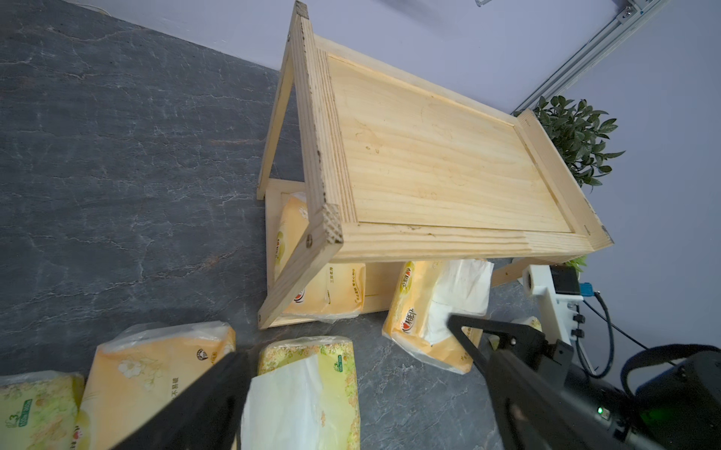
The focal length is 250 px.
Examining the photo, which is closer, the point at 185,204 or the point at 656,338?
the point at 185,204

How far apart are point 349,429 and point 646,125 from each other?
778mm

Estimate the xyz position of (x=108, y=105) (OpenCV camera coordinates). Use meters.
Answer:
(-0.320, -0.137, 0.316)

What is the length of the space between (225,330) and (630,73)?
88.6 cm

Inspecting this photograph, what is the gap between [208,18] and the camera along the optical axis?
419 millimetres

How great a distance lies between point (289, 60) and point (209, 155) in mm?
204

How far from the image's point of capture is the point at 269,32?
453 millimetres

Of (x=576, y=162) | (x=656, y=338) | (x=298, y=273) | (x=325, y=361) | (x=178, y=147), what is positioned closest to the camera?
(x=298, y=273)

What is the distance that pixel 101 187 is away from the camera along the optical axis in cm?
27.5

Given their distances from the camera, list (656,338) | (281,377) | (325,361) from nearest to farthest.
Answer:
(281,377), (325,361), (656,338)

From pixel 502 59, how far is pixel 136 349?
799 millimetres

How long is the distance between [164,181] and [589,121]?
2.296ft

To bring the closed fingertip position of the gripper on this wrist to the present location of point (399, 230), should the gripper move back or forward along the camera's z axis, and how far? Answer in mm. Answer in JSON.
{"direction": "forward", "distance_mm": 63}

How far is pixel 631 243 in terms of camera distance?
1.780 ft

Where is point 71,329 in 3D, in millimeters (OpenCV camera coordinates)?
(-257, 88, 221)

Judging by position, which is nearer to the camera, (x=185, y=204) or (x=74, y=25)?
(x=185, y=204)

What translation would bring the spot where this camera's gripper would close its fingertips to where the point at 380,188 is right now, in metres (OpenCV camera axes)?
(0.011, -0.072, 0.074)

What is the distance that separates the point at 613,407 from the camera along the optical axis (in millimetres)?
208

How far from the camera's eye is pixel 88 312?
23.0 centimetres

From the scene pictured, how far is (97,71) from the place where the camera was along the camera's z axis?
12.97 inches

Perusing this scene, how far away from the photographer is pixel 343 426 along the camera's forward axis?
0.246 metres

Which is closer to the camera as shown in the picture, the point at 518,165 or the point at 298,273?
the point at 298,273

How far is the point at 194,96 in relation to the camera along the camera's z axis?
1.240 ft

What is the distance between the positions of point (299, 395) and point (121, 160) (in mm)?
319

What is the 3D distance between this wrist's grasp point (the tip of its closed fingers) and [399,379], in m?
0.278

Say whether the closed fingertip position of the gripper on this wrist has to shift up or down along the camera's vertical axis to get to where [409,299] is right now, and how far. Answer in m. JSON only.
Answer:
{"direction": "down", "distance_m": 0.028}

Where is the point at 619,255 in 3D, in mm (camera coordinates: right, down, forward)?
(564, 70, 556)
